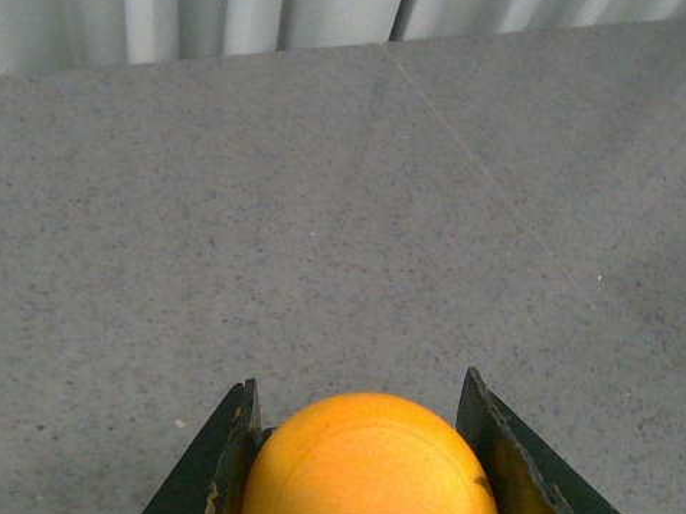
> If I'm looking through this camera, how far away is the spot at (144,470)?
About 252 mm.
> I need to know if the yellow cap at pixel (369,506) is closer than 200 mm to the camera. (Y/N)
Y.
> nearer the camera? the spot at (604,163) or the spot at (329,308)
The spot at (329,308).
